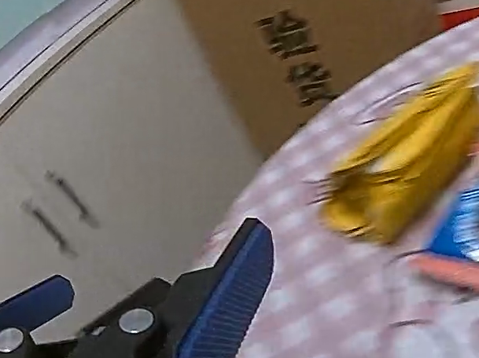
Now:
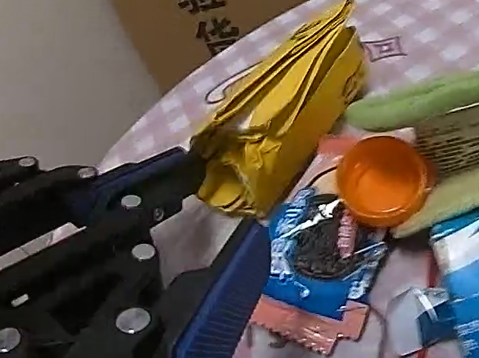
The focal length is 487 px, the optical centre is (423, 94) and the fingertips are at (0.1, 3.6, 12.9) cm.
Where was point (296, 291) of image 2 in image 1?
out of view
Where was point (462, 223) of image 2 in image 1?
out of view
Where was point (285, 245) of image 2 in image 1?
[473, 218]
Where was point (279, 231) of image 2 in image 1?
[463, 209]
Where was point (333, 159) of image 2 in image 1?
out of view
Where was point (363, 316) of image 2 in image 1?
out of view
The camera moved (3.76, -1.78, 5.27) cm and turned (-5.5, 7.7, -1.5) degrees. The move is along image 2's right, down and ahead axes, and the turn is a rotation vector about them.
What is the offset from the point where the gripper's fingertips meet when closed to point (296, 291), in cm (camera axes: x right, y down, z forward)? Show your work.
In image 1: out of view, so can't triangulate
Depth ≈ 14.5 cm
Right of the camera ≈ -4.1 cm
Down from the camera ≈ 6.4 cm
From the fingertips = (right, down, depth) − fingertips = (-4.1, 6.4, 14.5) − (0.1, 3.6, 12.9) = (-4.2, 2.8, 1.6) cm
Between the fingers? no
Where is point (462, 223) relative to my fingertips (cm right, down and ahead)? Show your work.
In image 1: out of view, so can't triangulate
Depth ≈ 13.7 cm
Right of the camera = (x − centre x) × depth / focal length = (462 − 423) × 13.7 / 487 = 1.1 cm
Down from the camera = (y − centre y) × depth / focal length = (223 − 94) × 13.7 / 487 = 3.6 cm
From the fingertips = (right, down, depth) − fingertips = (1.1, 3.6, 13.7) − (0.1, 3.6, 12.9) = (1.0, 0.0, 0.8) cm
Between the fingers? maybe
